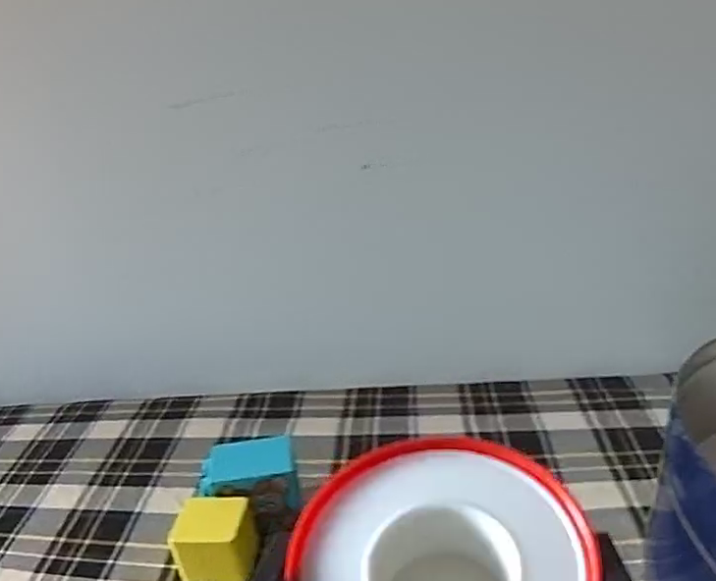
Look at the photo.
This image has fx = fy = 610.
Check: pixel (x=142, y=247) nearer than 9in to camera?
no
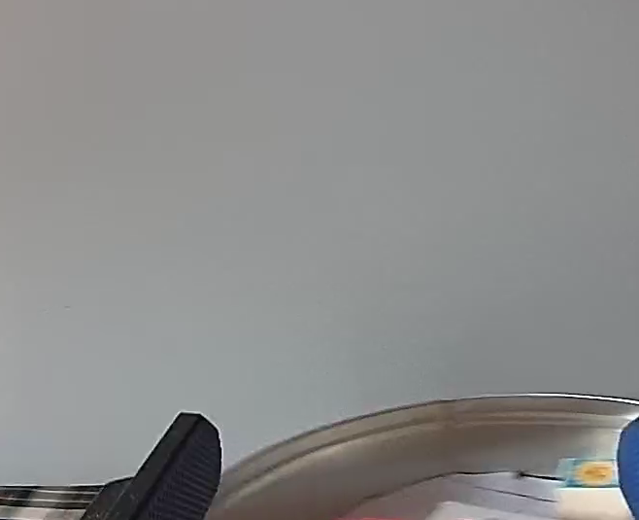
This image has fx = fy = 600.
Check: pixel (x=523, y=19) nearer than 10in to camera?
no
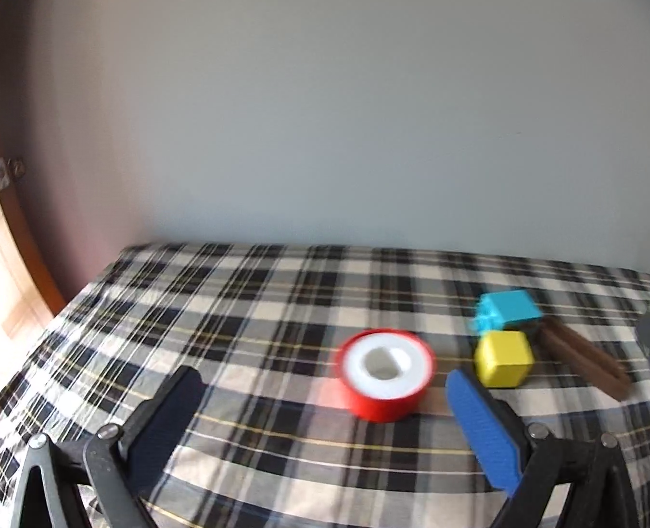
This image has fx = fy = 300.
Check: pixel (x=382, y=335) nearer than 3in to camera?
no
